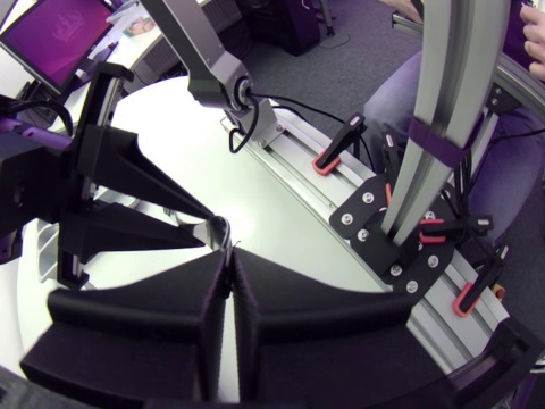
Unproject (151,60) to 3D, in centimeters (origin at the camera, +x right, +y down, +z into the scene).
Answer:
(-97.4, -120.3, 173.0)

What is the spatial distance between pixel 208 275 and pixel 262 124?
0.363 metres

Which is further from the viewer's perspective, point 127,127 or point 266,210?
point 127,127

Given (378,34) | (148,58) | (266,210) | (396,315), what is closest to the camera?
(396,315)

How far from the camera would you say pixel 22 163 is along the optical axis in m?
0.080

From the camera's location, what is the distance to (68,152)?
112 mm

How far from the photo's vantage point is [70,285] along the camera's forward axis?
0.135m

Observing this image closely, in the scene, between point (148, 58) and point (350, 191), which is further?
point (148, 58)

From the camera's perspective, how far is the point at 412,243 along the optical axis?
0.848 feet

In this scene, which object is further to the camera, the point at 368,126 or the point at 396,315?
the point at 368,126

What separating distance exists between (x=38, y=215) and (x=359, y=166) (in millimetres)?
392

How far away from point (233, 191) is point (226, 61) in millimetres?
214

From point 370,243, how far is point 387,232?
3.3cm

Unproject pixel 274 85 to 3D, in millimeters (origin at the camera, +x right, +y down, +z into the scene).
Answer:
(30, -756, 1531)

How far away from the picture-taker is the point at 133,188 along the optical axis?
12.6 cm

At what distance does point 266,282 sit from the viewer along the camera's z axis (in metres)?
0.063

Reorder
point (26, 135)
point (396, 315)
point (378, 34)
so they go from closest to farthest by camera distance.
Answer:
point (396, 315)
point (26, 135)
point (378, 34)

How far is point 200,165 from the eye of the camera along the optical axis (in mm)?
478

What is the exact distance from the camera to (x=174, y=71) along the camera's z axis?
1920 millimetres

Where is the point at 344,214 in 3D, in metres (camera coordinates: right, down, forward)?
(0.092, 0.013, 0.318)

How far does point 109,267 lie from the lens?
0.438m

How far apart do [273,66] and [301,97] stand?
406 mm

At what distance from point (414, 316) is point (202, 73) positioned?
1.326 ft
